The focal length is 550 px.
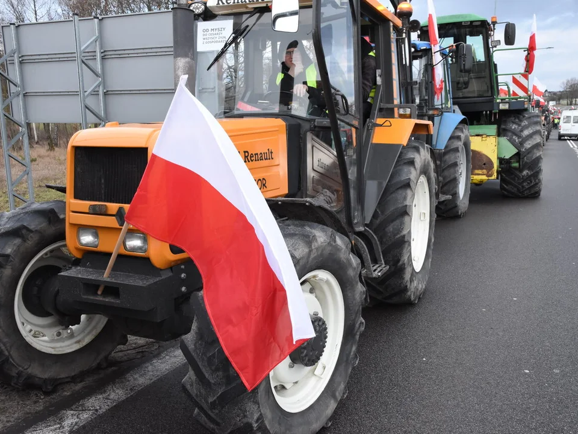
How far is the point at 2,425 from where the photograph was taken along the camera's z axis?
309 centimetres

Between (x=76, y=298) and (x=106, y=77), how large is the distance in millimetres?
5849

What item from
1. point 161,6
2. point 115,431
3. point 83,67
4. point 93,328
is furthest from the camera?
point 161,6

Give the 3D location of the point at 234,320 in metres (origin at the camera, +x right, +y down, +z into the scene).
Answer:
(-0.22, 0.42, 2.23)

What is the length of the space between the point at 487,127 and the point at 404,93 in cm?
469

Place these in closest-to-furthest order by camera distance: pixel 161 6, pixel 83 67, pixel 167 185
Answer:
pixel 167 185 < pixel 83 67 < pixel 161 6

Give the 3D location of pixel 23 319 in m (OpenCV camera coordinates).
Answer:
(-1.60, 0.61, 3.31)

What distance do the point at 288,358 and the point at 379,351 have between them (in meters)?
1.28

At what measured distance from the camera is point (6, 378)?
10.5ft

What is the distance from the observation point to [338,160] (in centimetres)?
343

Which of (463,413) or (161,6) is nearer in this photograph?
(463,413)

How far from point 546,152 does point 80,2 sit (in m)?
19.7

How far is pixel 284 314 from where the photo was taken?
88.5 inches

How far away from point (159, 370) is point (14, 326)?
988 mm

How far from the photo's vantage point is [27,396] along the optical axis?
343 cm

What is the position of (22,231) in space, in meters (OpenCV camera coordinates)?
(-1.55, 0.09, 3.20)

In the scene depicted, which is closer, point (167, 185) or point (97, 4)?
point (167, 185)

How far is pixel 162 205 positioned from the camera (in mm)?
2395

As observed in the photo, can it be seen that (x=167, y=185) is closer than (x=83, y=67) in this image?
Yes

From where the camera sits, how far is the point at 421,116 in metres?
6.77

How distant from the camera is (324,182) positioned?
12.2 ft

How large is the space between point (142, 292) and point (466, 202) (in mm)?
7026

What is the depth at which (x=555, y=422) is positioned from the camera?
3065 mm
